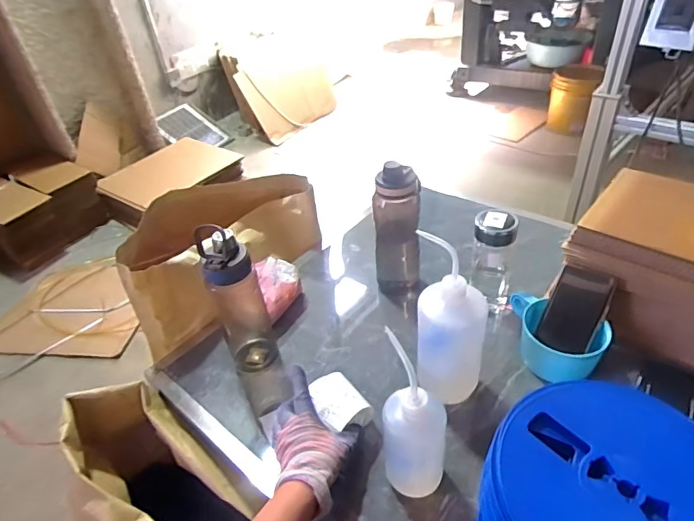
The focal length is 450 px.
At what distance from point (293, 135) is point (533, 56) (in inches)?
54.25

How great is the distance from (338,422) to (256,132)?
2003 mm

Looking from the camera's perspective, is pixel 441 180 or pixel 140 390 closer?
pixel 140 390

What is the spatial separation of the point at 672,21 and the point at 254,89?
180.7 cm

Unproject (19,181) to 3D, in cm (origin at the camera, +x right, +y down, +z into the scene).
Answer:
(-101.6, -24.4, 137.0)

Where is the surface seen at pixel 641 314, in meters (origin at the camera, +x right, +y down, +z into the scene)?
(0.428, 0.078, 0.675)

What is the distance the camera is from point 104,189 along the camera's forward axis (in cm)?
174.0

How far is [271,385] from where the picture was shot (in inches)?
28.23

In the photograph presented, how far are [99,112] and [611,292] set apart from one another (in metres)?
1.95

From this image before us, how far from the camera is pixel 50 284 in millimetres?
1317

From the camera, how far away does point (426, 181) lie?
1.86 meters

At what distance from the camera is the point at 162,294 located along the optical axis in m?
0.73

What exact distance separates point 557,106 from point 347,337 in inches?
75.31

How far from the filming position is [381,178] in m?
0.71

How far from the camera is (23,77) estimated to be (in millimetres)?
1851

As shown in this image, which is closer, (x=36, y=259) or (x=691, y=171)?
(x=36, y=259)

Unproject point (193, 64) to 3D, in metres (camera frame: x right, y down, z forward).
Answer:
(-0.787, -0.996, 2.274)

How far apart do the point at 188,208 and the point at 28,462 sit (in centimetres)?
64.6

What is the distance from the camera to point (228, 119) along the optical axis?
2.58 metres

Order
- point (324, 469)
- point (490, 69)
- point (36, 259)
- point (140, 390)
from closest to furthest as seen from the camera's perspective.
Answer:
point (324, 469)
point (140, 390)
point (36, 259)
point (490, 69)

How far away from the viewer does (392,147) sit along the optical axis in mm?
2159

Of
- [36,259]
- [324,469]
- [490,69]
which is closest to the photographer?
[324,469]
